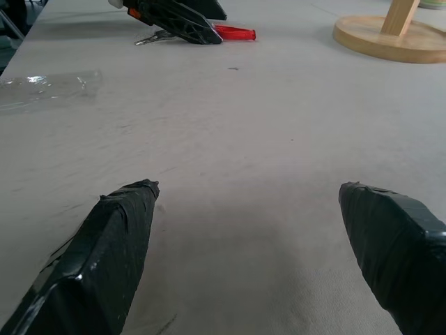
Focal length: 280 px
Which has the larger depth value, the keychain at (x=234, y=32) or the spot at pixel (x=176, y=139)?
the keychain at (x=234, y=32)

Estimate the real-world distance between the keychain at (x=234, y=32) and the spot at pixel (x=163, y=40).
approx. 7.4 cm

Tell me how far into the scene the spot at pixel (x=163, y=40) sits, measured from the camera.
approx. 28.1 cm

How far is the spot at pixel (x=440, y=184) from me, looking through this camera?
approx. 14.3 cm

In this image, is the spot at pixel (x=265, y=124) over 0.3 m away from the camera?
no

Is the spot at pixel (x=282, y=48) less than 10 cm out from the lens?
no

